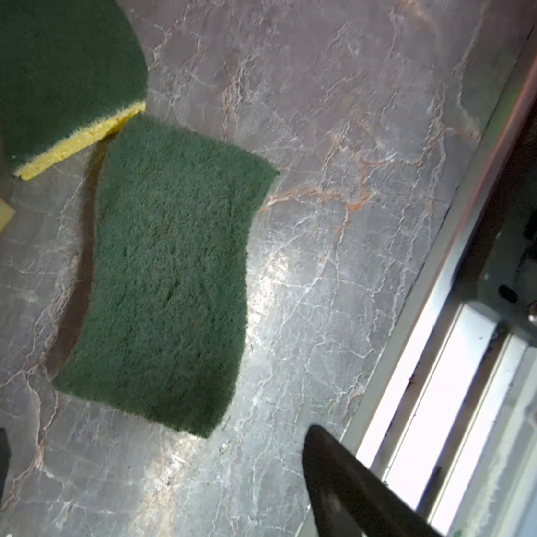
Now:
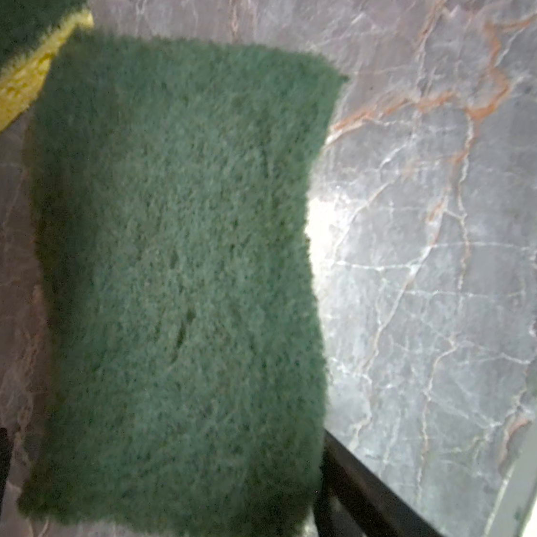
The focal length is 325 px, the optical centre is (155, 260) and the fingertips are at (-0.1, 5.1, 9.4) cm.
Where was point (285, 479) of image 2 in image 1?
[216, 387]
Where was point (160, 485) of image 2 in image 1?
[143, 383]
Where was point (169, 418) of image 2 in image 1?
[155, 342]
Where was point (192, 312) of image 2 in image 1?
[178, 281]
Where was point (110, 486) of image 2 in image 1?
[112, 379]
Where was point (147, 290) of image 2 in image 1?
[155, 264]
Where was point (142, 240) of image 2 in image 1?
[156, 236]
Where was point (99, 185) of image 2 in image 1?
[138, 200]
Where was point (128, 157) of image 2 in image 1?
[156, 188]
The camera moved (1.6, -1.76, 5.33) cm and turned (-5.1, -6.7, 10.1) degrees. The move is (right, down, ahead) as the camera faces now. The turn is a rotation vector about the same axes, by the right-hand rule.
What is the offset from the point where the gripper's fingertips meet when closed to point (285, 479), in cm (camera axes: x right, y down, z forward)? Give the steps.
In image 1: (216, 387)
Lens distortion: small
With the camera's turn undone = (216, 387) rotated by (5.1, 6.7, -10.1) degrees = (273, 342)
Parallax in y = 342 - 479 = -137 px
Pixels from centre = 342 - 260 = 82 px
Depth = (focal length × move down - pixels from centre × move ahead) / parallax = (325 × (-1.76) - 82 × 5.33) / (-137) = (-572 - 437.06) / (-137) = -1009.06 / (-137) = 7.4 cm
Right of the camera ≈ 3.0 cm
Down from the camera ≈ 4.6 cm
Offset = (right, down, depth) - fingertips = (3.0, 4.6, 7.4) - (-0.1, 5.1, 9.4) = (3.1, -0.5, -2.0) cm
Would closing now pinch that exact spot? maybe
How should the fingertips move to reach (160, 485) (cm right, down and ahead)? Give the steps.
In image 1: (143, 383)
Lens distortion: small
With the camera's turn undone = (143, 383) rotated by (5.1, 6.7, -10.1) degrees = (199, 349)
Parallax in y = 349 - 485 = -136 px
Pixels from centre = 349 - 260 = 89 px
Depth = (focal length × move down - pixels from centre × move ahead) / parallax = (325 × (-1.76) - 89 × 5.33) / (-136) = (-572 - 474.37) / (-136) = -1046.37 / (-136) = 7.7 cm
Right of the camera ≈ 0.1 cm
Down from the camera ≈ 5.0 cm
Offset = (right, down, depth) - fingertips = (0.1, 5.0, 7.7) - (-0.1, 5.1, 9.4) = (0.2, -0.1, -1.7) cm
Would closing now pinch that exact spot? yes
